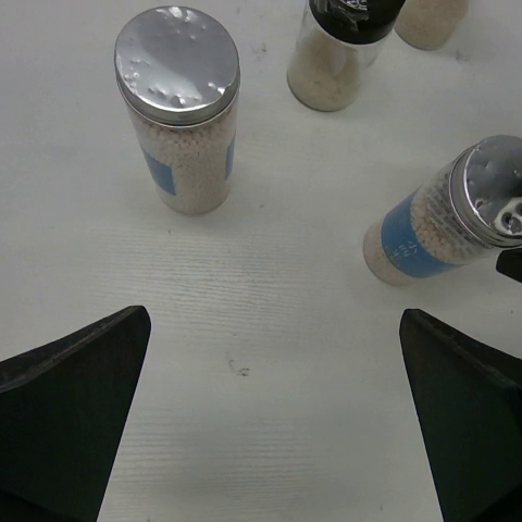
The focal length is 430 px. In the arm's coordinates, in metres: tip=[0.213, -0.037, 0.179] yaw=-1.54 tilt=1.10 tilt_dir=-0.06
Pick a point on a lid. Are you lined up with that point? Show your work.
Lid: pixel (177, 59)
Where the gripper would land if lowered straight down: (240, 338)
Offset right in the picture ≈ -0.041 m
Offset up in the picture ≈ 0.116 m
Picture right, in the arm's axes = (cos(yaw), sin(yaw)) = (cos(-1.54), sin(-1.54)) = (0.031, -1.000)
Picture up, in the arm's axes = (-sin(yaw), cos(yaw)) = (1.000, 0.031)
Move = offset right × picture right + offset up × picture up = -0.041 × (0.031, -1.000) + 0.116 × (1.000, 0.031) = (0.115, 0.045) m
New position = tip + move = (0.213, -0.037) + (0.115, 0.045) = (0.328, 0.008) m
Distance to move = √(0.115² + 0.045²) = 0.123 m
Lined up (within 0.02 m)? 0.123 ≥ 0.02, so no
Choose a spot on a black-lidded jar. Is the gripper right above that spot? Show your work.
Black-lidded jar: pixel (344, 33)
Where the gripper would land if lowered straight down: (240, 338)
Offset right in the picture ≈ 0.055 m
Offset up in the picture ≈ 0.193 m
Picture right, in the arm's axes = (cos(yaw), sin(yaw)) = (cos(-1.54), sin(-1.54)) = (0.031, -1.000)
Picture up, in the arm's axes = (-sin(yaw), cos(yaw)) = (1.000, 0.031)
Move = offset right × picture right + offset up × picture up = 0.055 × (0.031, -1.000) + 0.193 × (1.000, 0.031) = (0.195, -0.049) m
New position = tip + move = (0.213, -0.037) + (0.195, -0.049) = (0.408, -0.086) m
Distance to move = √(0.195² + (-0.049)²) = 0.201 m
Lined up (within 0.02 m)? 0.201 ≥ 0.02, so no
